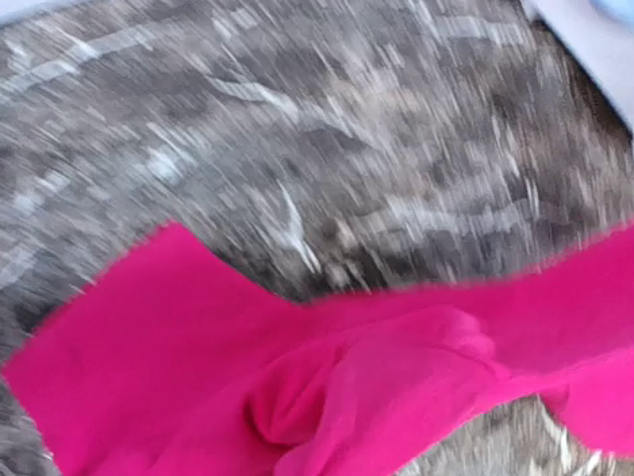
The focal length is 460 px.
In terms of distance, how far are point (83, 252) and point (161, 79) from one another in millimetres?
174

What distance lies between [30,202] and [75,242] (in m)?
0.056

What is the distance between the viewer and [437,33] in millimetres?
491

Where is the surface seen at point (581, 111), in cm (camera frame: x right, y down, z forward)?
(32.9, -15.9, 49.8)

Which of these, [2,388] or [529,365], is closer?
[529,365]

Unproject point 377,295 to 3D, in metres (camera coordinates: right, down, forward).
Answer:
(0.043, 0.040, 0.322)

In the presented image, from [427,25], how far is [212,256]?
37.3 centimetres

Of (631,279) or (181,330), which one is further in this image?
(181,330)

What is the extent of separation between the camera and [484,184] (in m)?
0.408

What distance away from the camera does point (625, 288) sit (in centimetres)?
23.9

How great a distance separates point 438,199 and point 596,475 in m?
0.282

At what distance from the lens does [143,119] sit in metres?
0.362

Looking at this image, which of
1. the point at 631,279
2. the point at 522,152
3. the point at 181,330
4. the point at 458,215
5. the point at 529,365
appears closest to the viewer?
the point at 529,365

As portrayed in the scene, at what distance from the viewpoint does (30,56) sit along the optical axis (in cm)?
36.9

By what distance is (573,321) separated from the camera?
0.777 ft

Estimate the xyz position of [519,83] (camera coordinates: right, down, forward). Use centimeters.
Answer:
(23.7, -18.1, 48.7)

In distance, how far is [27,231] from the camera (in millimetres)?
303

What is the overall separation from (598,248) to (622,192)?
0.274m

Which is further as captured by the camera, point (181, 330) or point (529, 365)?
point (181, 330)

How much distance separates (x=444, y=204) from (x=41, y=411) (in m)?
0.350

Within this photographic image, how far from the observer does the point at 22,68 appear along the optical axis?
36.2cm

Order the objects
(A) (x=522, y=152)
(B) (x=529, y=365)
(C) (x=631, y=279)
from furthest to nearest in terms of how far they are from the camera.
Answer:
(A) (x=522, y=152)
(C) (x=631, y=279)
(B) (x=529, y=365)

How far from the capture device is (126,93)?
0.370 meters
